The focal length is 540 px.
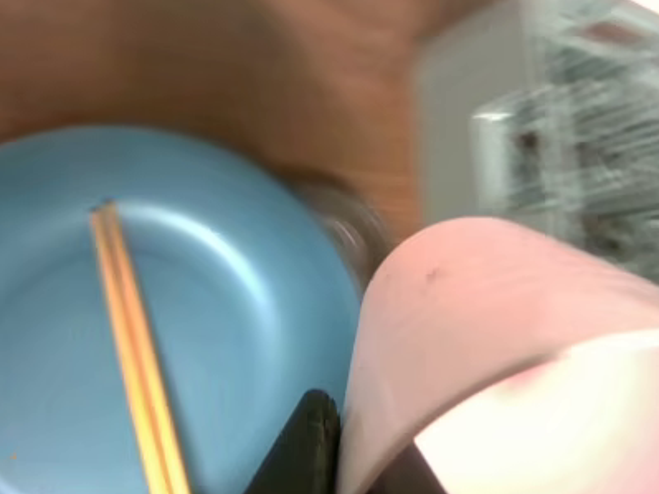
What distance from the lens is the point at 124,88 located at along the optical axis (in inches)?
10.38

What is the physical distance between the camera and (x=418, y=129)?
0.352m

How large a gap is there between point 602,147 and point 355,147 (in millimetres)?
220

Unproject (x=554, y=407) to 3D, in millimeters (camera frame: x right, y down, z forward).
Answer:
(50, 35, 118)

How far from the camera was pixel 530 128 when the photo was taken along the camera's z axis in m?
0.282

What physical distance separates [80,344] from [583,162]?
14.81 inches

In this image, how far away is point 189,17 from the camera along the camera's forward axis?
285mm

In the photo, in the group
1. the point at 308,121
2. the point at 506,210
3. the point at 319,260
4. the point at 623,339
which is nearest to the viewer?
the point at 623,339

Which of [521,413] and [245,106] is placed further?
[245,106]

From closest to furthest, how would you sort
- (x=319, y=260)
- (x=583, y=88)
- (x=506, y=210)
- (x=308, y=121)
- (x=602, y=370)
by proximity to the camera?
(x=602, y=370), (x=319, y=260), (x=506, y=210), (x=308, y=121), (x=583, y=88)

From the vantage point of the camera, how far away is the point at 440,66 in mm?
340

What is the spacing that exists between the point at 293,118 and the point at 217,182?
0.286 ft

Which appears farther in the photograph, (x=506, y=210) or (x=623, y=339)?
(x=506, y=210)

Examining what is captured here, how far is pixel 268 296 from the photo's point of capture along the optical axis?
0.890 feet

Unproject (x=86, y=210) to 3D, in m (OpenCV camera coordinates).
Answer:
(-0.106, -0.016, 0.235)

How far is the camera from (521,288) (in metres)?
0.073

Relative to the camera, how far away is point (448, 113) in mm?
331

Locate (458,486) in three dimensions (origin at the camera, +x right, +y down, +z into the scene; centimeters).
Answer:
(2.8, 5.1, 11.6)

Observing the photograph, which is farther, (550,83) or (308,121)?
(308,121)

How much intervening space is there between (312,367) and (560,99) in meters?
0.273

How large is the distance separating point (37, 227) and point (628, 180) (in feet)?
1.388

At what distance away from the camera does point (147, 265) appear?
0.253 meters

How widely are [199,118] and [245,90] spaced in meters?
0.033
